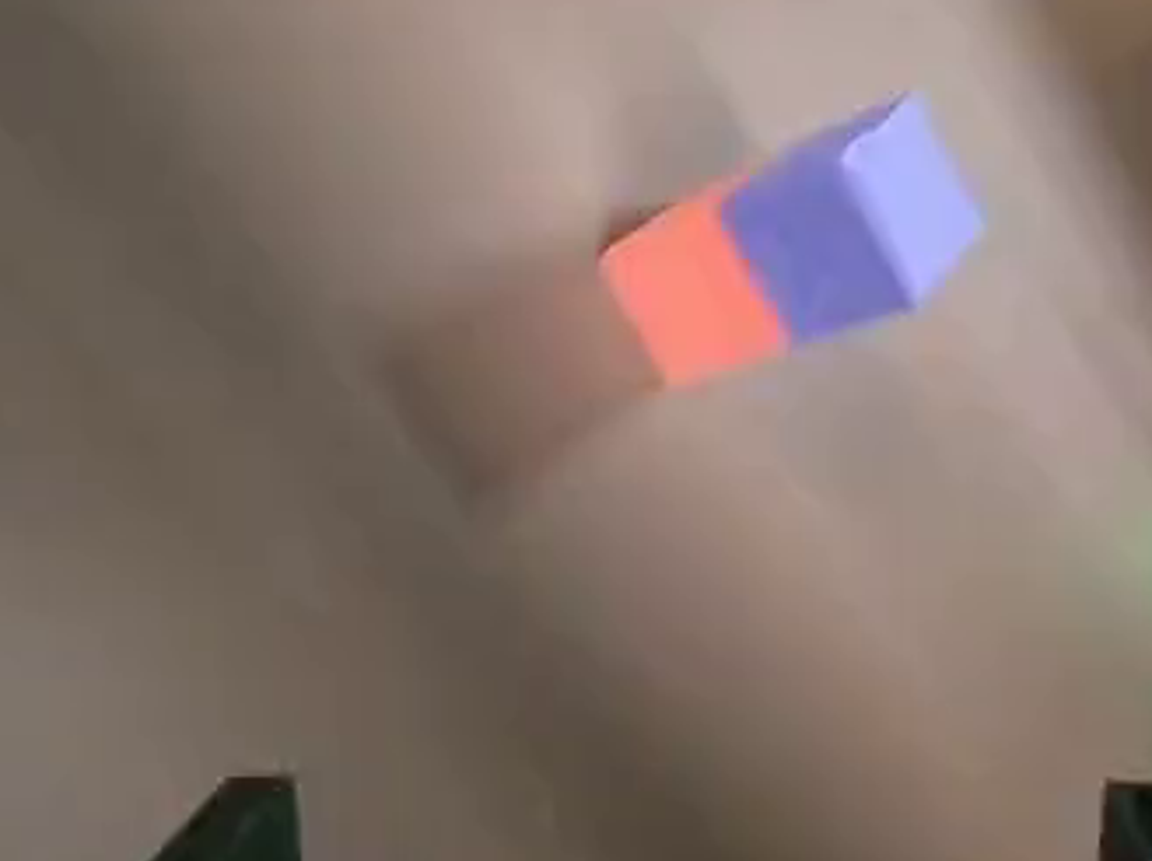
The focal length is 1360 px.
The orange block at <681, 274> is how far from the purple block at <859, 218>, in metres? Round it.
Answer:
0.09 metres
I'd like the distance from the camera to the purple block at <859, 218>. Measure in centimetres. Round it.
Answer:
46 centimetres
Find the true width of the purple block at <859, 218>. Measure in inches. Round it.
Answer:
3 inches
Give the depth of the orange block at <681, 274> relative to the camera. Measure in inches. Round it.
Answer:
20 inches
